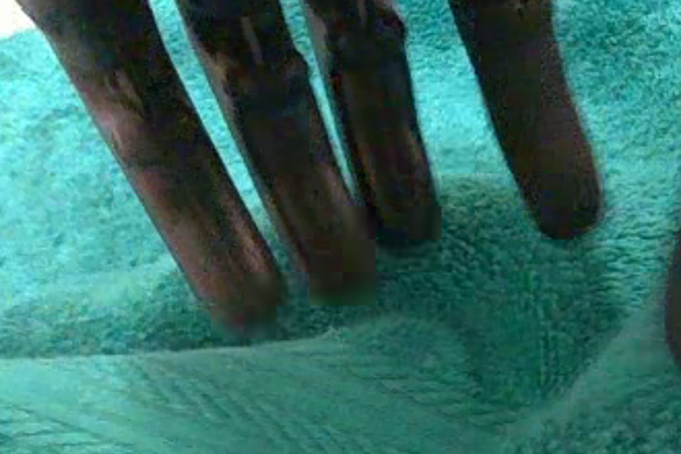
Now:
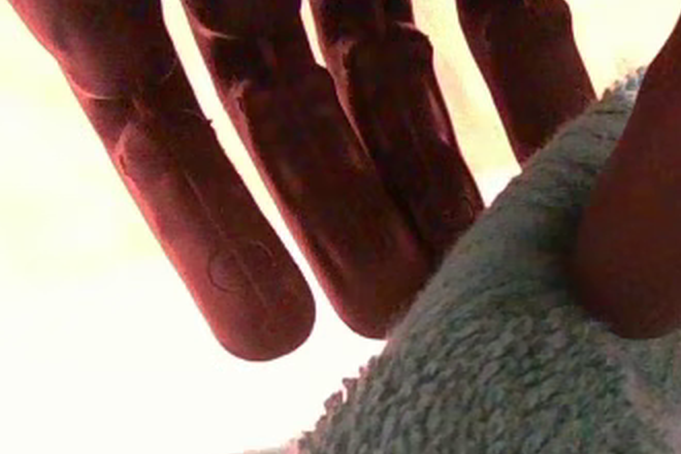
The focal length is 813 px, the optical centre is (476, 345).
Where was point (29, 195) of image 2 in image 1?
out of view
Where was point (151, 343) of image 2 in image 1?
out of view
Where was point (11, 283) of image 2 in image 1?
out of view
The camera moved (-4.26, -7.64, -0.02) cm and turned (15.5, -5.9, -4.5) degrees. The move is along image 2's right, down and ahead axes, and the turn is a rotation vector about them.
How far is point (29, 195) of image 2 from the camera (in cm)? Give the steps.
In image 1: out of view, so can't triangulate
Depth ≈ 69.2 cm
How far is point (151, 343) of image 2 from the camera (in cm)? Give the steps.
In image 1: out of view, so can't triangulate
Depth ≈ 55.5 cm
